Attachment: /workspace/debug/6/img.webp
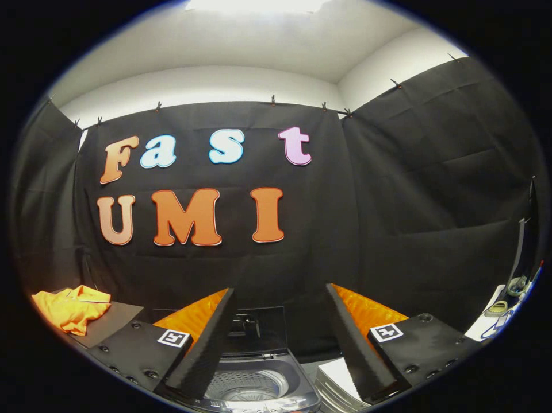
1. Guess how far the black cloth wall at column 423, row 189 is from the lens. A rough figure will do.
Approx. 30 inches.
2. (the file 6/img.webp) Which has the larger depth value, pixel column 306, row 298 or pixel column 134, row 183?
Pixel column 306, row 298.
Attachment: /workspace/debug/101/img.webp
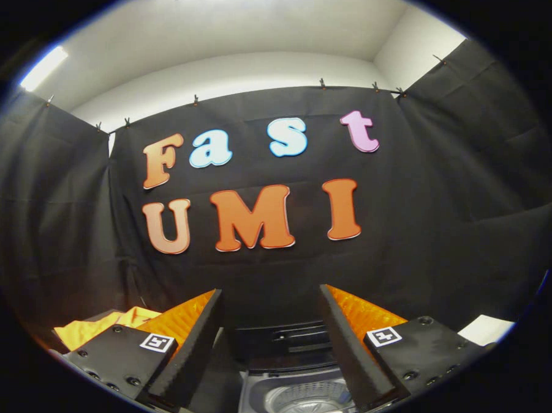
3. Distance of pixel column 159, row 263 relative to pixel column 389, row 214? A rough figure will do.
Approx. 51 inches.
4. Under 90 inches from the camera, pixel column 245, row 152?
Yes.
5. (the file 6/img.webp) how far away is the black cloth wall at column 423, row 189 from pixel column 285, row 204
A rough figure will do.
Approx. 32 inches.
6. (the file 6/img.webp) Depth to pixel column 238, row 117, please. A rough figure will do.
Approx. 42 inches.
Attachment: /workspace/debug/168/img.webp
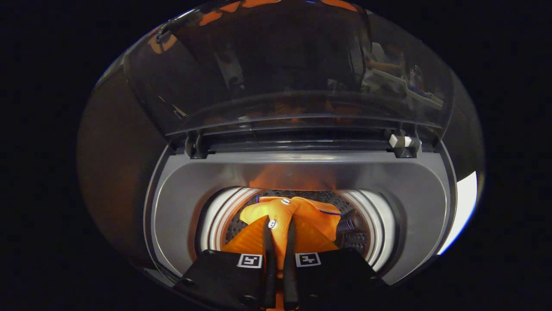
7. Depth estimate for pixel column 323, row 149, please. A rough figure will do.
Approx. 5 inches.
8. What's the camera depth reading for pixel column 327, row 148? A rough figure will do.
Approx. 5 inches.
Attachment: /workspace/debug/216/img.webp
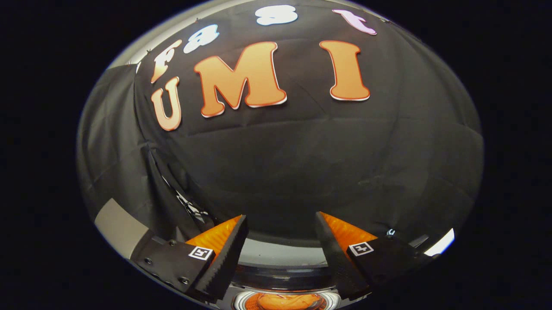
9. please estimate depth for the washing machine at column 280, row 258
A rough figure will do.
Approx. 35 inches.
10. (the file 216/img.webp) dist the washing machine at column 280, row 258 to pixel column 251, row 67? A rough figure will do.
Approx. 59 inches.
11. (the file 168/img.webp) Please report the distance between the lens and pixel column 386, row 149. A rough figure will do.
Approx. 4 inches.
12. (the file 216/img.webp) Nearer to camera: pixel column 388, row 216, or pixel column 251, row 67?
Pixel column 251, row 67.
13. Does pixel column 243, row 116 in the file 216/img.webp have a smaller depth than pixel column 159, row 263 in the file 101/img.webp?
Yes.
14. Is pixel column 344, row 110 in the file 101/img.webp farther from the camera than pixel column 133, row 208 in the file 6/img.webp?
Yes.
